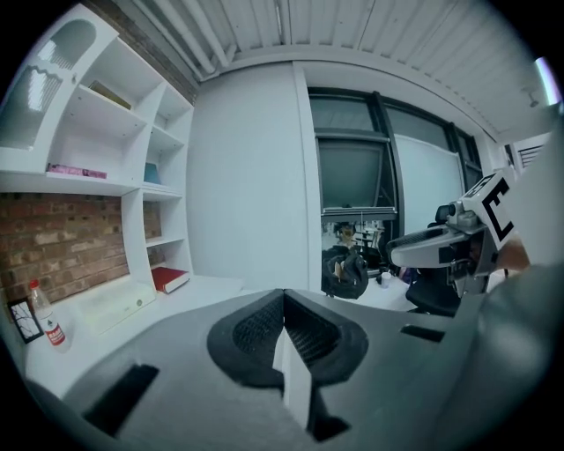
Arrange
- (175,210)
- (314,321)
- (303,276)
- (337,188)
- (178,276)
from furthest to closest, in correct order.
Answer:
(337,188), (303,276), (175,210), (178,276), (314,321)

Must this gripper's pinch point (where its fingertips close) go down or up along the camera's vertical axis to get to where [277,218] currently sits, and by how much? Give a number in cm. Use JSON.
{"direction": "up", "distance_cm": 10.4}

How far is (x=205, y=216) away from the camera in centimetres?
101.6

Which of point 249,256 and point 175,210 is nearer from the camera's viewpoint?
point 175,210

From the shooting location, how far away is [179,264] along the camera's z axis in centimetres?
70.8

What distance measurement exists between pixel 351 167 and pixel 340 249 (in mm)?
925

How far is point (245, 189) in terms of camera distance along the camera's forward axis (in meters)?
0.968

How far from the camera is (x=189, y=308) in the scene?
1.367ft

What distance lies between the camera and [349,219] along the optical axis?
1183 mm

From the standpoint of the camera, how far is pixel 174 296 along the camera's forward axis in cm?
48.0

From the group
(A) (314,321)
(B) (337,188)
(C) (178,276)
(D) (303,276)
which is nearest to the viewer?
(A) (314,321)

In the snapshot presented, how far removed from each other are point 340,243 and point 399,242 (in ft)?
4.426

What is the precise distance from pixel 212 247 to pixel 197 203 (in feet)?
1.282

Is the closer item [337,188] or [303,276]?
[303,276]

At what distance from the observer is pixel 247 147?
37.25 inches

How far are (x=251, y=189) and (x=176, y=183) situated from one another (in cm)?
51.0

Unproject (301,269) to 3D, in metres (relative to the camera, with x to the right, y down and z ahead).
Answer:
(0.150, 0.337, 0.978)

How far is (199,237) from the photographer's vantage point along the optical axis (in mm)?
1038

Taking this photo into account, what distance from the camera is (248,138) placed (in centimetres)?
94.1

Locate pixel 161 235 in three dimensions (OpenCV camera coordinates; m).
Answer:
(-0.813, 0.072, 0.717)

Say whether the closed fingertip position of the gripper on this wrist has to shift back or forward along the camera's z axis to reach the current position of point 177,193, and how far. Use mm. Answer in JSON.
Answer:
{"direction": "forward", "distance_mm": 522}

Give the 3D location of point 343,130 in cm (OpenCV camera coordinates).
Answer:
(63.4, -98.0, 114.1)

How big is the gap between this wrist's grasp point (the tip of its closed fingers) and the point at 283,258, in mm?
894

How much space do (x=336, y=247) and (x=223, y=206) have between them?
1.235 meters

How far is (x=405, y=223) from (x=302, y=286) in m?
1.269

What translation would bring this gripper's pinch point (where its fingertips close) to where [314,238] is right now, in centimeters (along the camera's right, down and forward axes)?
(22.6, 4.4, 84.4)
